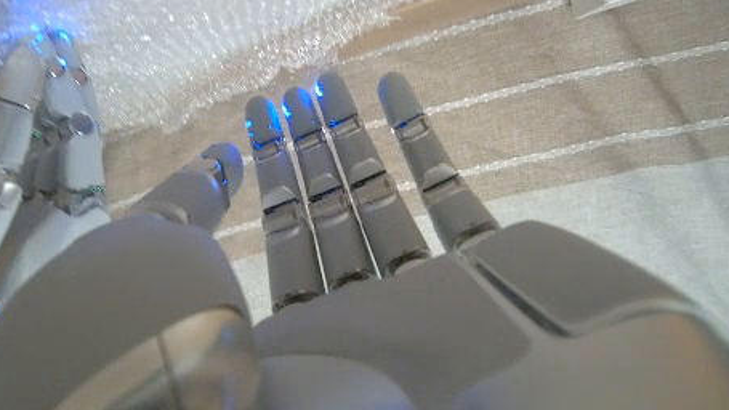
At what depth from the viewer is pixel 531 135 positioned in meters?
0.635

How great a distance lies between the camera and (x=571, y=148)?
644 millimetres

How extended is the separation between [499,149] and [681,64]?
29.3cm

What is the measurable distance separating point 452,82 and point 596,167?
275mm

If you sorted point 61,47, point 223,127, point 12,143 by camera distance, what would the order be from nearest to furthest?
1. point 12,143
2. point 61,47
3. point 223,127

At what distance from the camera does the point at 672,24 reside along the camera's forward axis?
2.024 ft

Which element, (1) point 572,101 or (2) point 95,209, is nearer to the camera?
(2) point 95,209

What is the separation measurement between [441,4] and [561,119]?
307mm

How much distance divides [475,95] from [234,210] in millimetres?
454

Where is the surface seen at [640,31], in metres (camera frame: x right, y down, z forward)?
(0.423, -0.251, 0.616)

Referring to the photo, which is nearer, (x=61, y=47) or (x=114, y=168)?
(x=61, y=47)

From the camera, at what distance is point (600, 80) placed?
62.6 centimetres

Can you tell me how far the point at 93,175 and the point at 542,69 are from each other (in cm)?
64.0

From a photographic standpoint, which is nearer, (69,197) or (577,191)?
(69,197)

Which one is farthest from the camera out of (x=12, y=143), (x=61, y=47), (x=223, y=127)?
(x=223, y=127)

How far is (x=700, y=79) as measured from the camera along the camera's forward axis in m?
0.636

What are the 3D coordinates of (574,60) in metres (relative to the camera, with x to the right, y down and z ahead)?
(0.329, -0.214, 0.617)

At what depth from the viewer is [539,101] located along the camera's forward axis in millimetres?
626

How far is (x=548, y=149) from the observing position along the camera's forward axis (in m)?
0.642

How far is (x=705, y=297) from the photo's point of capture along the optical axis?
712mm

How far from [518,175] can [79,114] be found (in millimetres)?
623

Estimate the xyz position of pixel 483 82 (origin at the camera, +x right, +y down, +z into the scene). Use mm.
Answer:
(189, -186, 613)

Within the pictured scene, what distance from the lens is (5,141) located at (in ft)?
0.509
